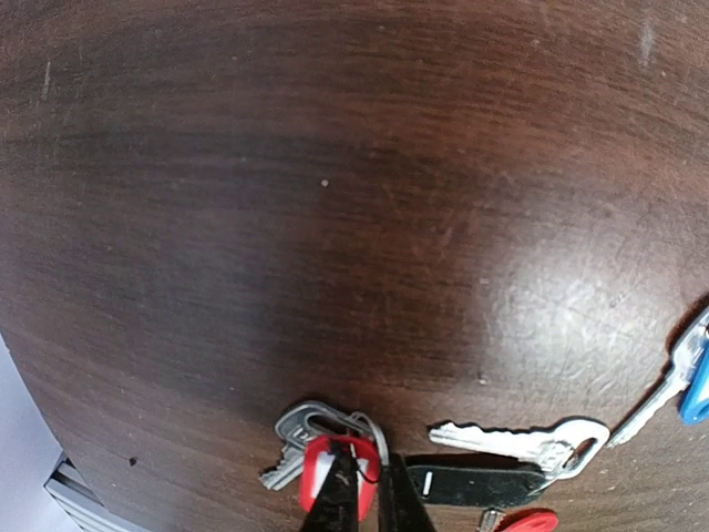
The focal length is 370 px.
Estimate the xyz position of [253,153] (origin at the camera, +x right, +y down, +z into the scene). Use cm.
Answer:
(-2.0, -2.2, 6.3)

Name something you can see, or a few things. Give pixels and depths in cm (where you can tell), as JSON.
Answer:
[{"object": "black-tagged key", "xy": [476, 482], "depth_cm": 9.5}, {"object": "blue-tagged key", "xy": [692, 382]}, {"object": "red-tagged key", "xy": [324, 469]}]

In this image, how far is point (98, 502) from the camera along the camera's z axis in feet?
0.622

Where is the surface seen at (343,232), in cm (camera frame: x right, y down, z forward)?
(-0.4, -0.8, 6.8)

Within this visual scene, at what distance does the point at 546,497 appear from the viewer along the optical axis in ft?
0.338

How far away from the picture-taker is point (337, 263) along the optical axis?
71mm

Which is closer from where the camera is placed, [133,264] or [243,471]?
[133,264]

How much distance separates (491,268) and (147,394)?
4.08 inches

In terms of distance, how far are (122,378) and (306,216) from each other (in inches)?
3.31

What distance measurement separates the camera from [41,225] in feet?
0.247

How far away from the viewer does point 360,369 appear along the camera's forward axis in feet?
0.270

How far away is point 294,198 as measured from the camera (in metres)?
0.066

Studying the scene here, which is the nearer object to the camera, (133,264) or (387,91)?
(387,91)

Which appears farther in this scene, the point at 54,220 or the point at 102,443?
the point at 102,443

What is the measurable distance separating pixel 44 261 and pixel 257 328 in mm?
71

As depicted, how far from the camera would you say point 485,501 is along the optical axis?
0.099m

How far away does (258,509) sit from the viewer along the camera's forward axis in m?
0.124

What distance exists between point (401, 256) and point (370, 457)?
52 mm
